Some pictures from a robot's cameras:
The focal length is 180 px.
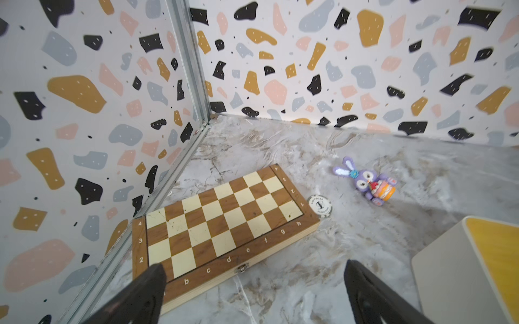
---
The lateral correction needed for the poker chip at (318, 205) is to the right.
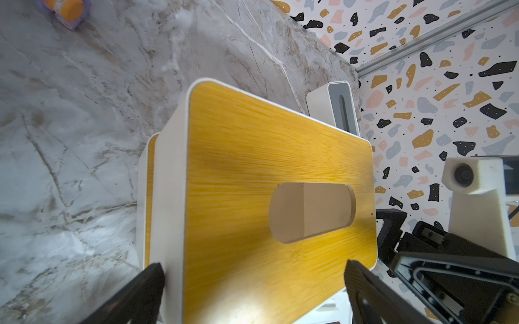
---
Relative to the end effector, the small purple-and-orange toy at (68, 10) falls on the left.
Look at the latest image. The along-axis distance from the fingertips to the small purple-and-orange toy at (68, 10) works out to 15.7 cm.
